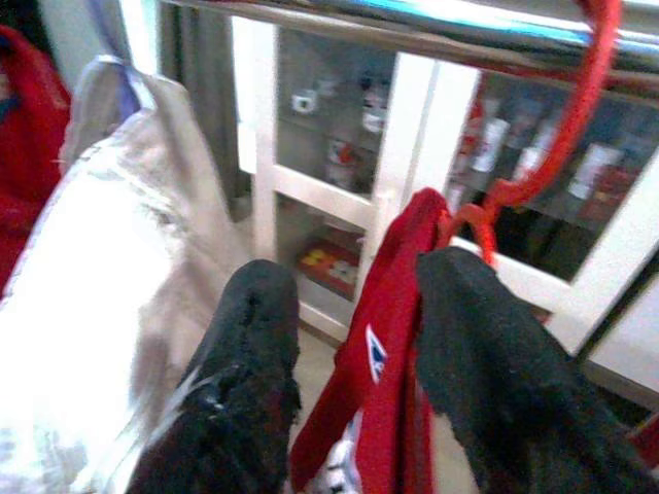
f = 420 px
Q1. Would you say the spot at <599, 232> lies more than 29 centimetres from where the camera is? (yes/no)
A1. Yes.

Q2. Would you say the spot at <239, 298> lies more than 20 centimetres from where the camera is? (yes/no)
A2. No.

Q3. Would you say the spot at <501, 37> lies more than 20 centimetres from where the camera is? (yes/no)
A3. No.

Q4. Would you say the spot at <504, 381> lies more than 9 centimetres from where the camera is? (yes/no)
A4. No.

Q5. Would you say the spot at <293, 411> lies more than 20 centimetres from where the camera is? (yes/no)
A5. No.

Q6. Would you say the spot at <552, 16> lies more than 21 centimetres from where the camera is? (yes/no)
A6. No.

